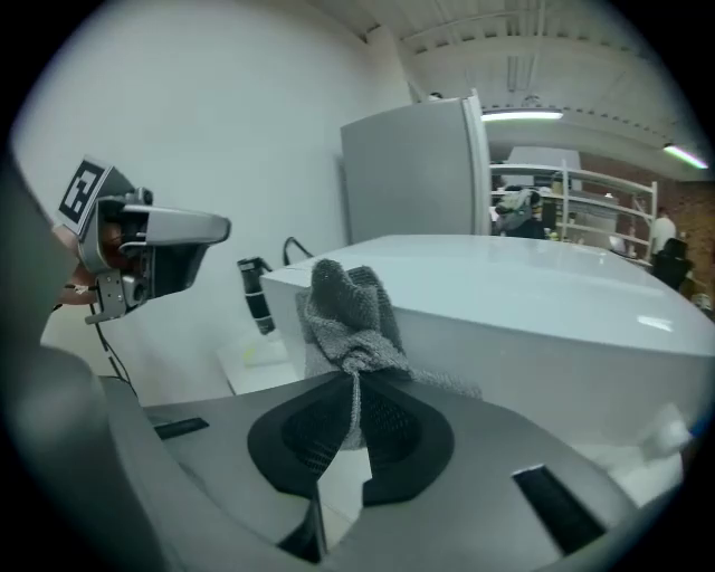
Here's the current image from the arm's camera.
[INFO] the point at (x=501, y=225) depth: 1.26 m.
